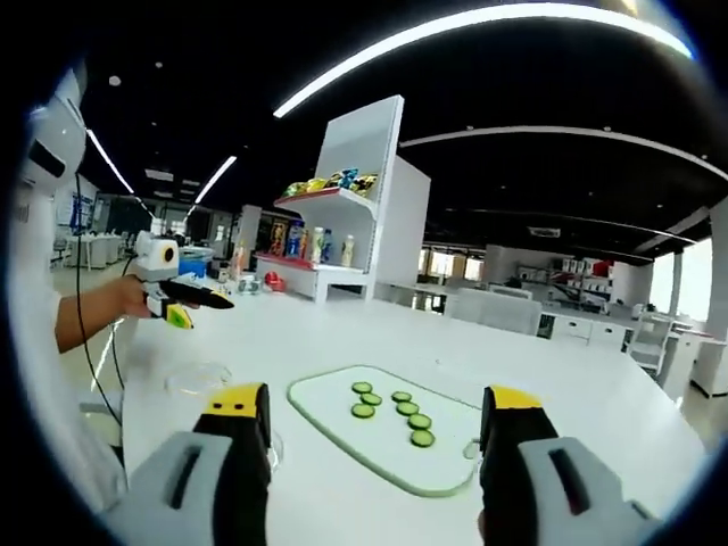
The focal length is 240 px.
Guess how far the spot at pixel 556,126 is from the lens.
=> about 171.4 cm
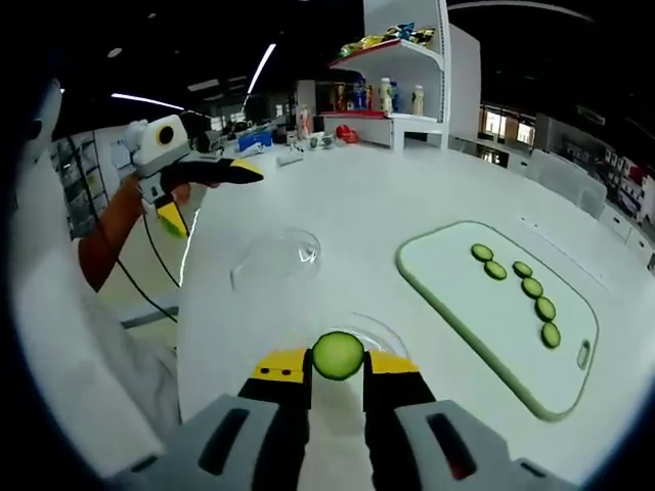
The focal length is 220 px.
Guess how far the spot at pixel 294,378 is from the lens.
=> about 7.5 cm
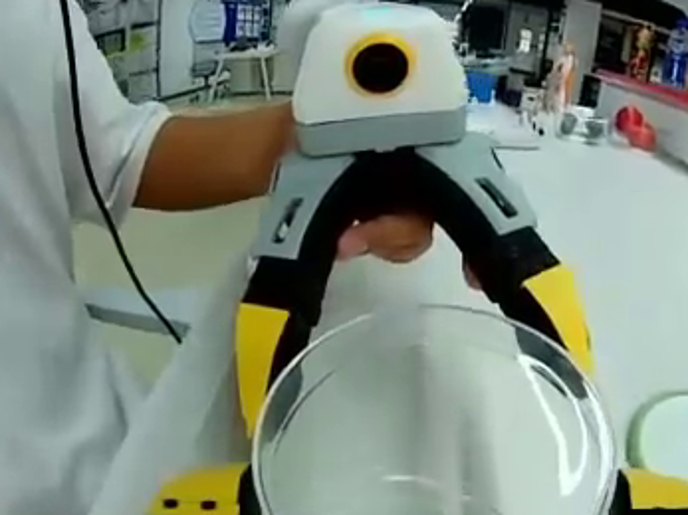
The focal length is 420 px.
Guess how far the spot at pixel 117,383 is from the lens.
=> about 34.8 cm
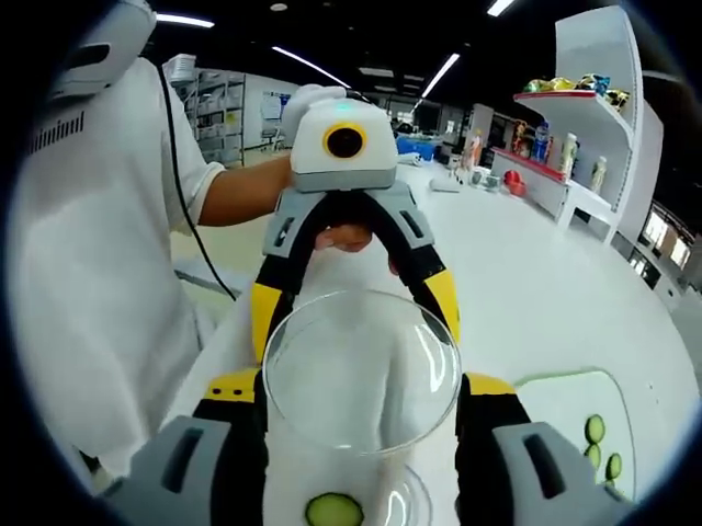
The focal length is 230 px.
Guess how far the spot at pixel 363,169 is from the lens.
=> about 15.2 cm
